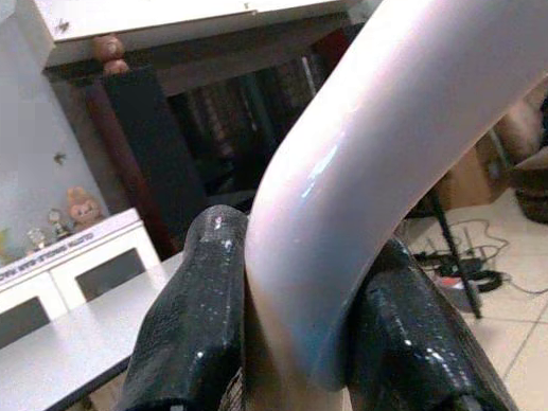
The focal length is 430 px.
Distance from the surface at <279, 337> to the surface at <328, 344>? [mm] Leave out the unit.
8
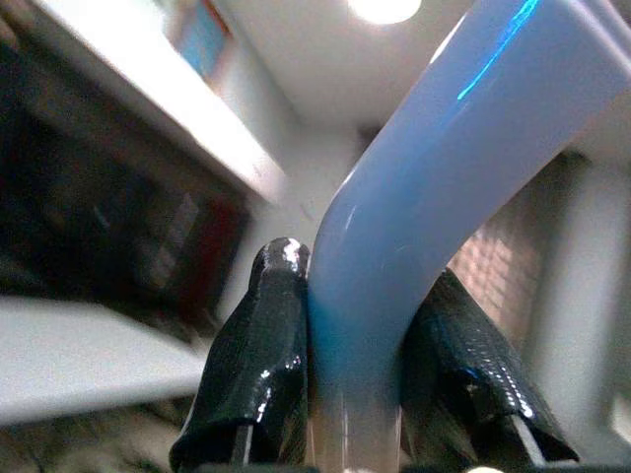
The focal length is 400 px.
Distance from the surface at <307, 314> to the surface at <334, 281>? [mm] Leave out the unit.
9
